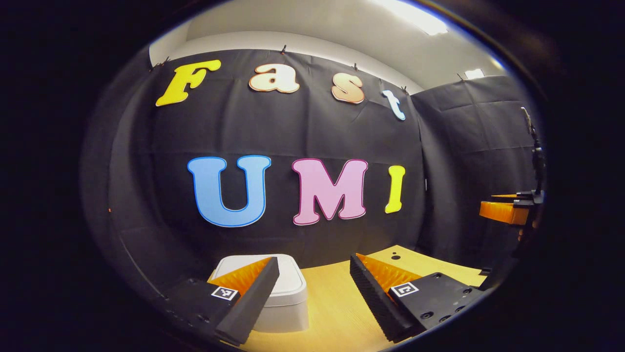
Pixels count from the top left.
<question>Range to the spot at (285,251)? No need to be exact.</question>
<answer>approximately 645 mm</answer>
<question>Range to the spot at (376,170)? No need to be exact.</question>
<answer>approximately 756 mm</answer>
<question>Range to the spot at (278,297)? No need to be exact.</question>
<answer>approximately 218 mm</answer>
<question>Range to the spot at (186,221)? No need to be exact.</question>
<answer>approximately 479 mm</answer>
<question>Range to the spot at (196,176)? No need to be exact.</question>
<answer>approximately 477 mm</answer>
<question>Range to the spot at (344,259)? No need to be exact.</question>
<answer>approximately 763 mm</answer>
<question>In this picture, how far from the camera is the spot at (363,159)? No need to be exact.</question>
<answer>approximately 731 mm</answer>
<question>What is the Euclidean distance between the spot at (344,259) and the spot at (285,251)? No need to be exact.</question>
<answer>approximately 354 mm</answer>
